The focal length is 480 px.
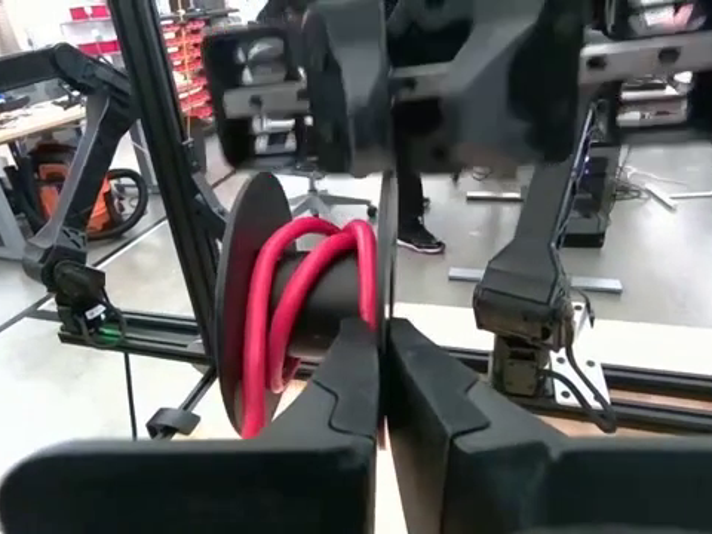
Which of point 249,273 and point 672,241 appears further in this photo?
point 672,241

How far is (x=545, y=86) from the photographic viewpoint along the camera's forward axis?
0.147 meters

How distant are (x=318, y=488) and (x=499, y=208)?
10.408 feet

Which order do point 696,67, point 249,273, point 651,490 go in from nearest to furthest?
point 651,490 → point 249,273 → point 696,67

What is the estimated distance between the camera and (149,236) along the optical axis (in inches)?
123.35

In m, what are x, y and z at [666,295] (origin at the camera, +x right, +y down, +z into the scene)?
(1.291, 0.120, 2.058)

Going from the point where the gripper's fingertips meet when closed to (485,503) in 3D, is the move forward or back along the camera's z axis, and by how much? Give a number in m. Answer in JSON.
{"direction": "back", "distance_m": 0.059}

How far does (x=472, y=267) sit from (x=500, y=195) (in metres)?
0.985

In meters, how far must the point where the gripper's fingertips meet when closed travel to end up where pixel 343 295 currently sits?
0.013

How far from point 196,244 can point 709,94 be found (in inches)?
18.93

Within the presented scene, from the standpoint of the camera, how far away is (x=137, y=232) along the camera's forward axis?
321.2cm

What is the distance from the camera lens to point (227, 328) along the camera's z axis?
0.344 feet

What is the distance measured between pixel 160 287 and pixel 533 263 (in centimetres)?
236.3

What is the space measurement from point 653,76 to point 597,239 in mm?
2555

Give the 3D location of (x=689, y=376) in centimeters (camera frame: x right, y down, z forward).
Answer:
(35.1, 11.5, 52.4)

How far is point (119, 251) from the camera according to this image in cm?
294.8

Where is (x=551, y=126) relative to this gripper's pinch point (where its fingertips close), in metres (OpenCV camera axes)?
(0.056, -0.061, 0.041)

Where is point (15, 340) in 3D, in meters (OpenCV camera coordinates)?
(-1.575, 0.340, 2.120)

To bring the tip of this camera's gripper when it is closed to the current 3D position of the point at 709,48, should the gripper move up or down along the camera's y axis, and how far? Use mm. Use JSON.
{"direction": "up", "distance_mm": 85}

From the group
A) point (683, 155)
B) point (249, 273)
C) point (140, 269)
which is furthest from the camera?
point (683, 155)

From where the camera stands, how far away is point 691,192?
9.563 ft

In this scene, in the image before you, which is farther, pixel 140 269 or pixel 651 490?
pixel 140 269

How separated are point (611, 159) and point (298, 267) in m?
2.564

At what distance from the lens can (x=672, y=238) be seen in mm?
2492

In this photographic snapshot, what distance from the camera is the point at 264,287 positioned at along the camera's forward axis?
4.42 inches

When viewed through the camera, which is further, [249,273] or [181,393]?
[181,393]

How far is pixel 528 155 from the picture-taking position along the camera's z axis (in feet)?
0.490
